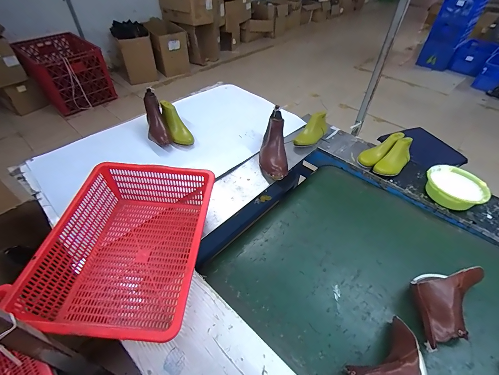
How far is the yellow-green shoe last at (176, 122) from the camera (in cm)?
114.2
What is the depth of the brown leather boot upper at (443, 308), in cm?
66.5
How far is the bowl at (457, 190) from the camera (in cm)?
93.3
